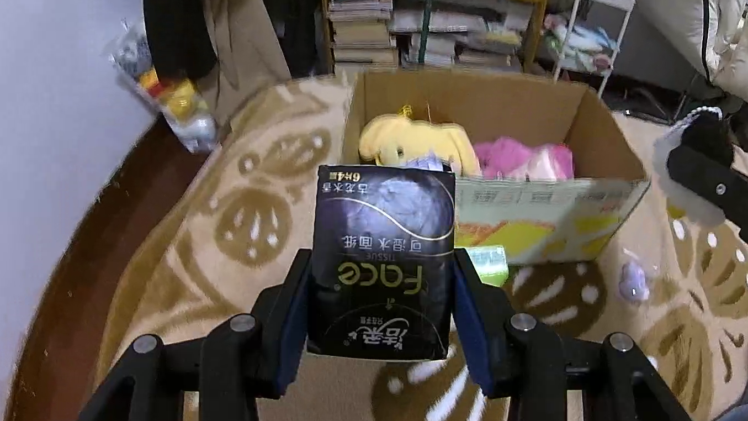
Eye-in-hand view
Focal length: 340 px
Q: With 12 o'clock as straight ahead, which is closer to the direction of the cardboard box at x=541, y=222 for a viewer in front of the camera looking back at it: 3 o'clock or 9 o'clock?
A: 9 o'clock.
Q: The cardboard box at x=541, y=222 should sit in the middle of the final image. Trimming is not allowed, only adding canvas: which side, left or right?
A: Right.
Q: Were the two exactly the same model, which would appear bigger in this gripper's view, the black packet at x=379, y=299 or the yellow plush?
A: The black packet.
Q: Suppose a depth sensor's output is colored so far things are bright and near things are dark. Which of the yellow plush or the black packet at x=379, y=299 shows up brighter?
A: The yellow plush.
